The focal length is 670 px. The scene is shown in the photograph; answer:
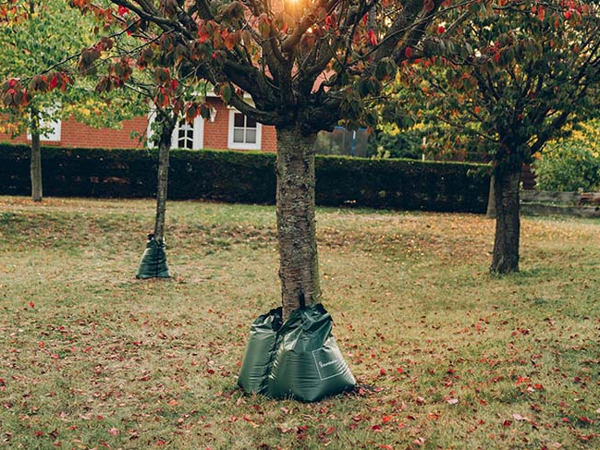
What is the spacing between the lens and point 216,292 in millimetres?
9767

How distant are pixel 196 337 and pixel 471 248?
7605mm

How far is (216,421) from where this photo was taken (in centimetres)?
497

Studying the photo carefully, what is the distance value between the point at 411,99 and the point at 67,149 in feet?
39.3

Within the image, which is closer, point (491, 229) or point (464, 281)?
point (464, 281)

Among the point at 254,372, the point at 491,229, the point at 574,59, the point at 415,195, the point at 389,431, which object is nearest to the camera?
the point at 389,431

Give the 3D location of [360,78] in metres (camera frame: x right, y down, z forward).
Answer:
(0.45, -1.10, 5.07)

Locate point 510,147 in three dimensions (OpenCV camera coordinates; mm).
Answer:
(3086, -1138, 9946)

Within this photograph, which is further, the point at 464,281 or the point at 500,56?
the point at 464,281

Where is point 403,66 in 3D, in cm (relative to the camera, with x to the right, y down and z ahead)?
(103, -157, 672)

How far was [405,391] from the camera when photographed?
5385 mm

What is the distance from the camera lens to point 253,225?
14.8 m

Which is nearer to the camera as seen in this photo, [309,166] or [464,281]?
[309,166]

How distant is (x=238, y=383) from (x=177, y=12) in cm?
302

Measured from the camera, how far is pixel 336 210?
18523mm

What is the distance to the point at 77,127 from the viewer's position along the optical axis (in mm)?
22636

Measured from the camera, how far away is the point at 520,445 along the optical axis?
4.31m

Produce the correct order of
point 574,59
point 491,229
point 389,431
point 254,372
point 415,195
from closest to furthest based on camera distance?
point 389,431 → point 254,372 → point 574,59 → point 491,229 → point 415,195

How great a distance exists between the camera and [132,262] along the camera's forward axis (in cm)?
1180

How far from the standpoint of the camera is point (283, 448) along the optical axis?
4.47m

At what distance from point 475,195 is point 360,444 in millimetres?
16020

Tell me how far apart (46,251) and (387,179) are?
10244mm

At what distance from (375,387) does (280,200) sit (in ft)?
5.71
